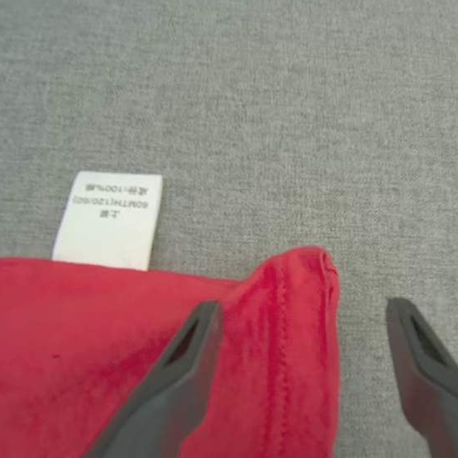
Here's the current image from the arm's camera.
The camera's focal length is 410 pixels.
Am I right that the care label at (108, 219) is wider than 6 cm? no
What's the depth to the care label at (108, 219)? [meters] 0.121 m.
